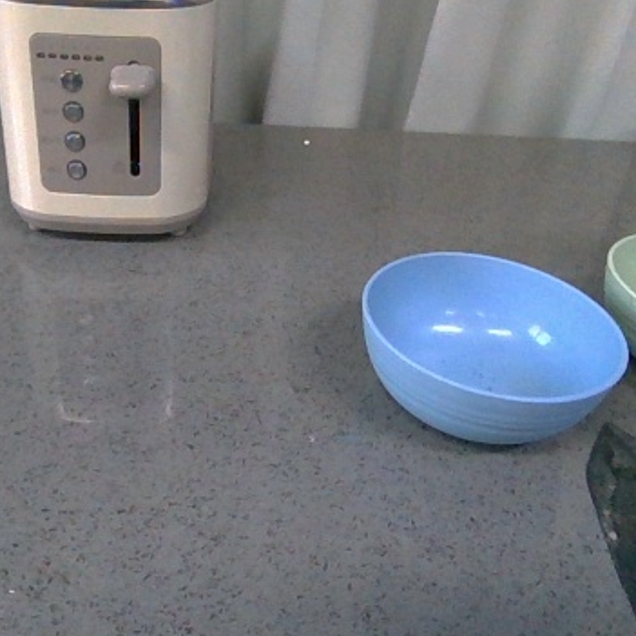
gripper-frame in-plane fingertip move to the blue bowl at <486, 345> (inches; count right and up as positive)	(6, -7)
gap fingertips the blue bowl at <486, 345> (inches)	14
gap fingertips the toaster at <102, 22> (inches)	16
